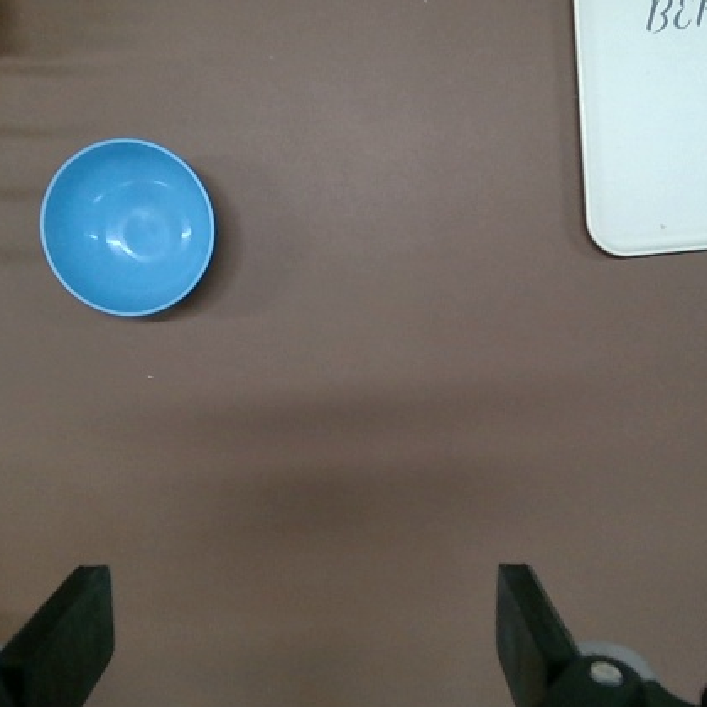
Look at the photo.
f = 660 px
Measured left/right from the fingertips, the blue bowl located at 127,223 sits 172 millimeters to the left.
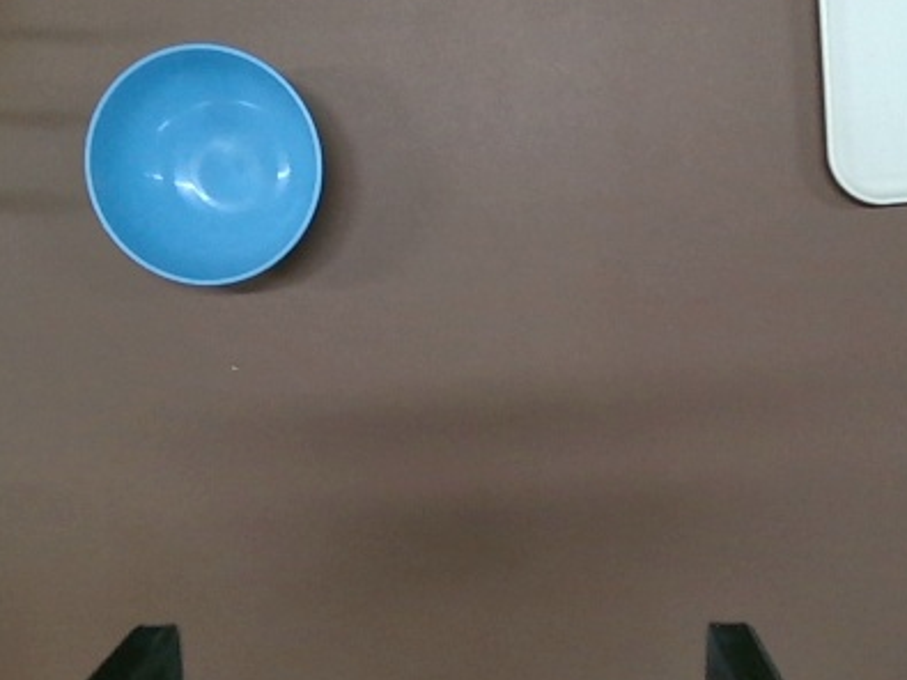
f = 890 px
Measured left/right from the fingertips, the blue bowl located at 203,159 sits 172 millimeters to the left.
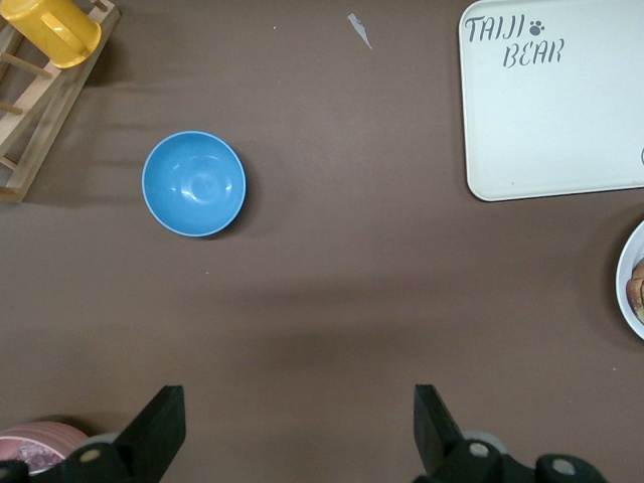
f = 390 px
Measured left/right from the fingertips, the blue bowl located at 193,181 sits 172 millimeters to the left.
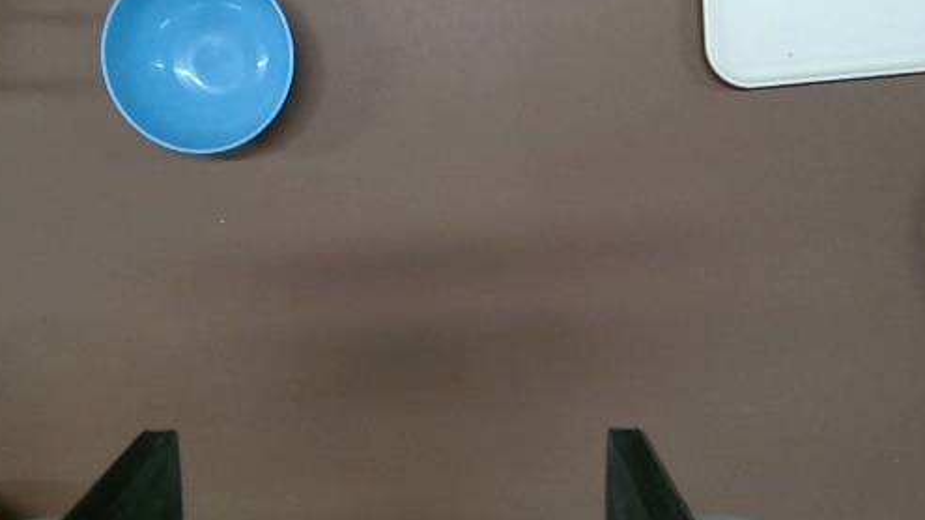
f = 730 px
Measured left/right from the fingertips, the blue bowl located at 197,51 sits 172 millimeters to the left.
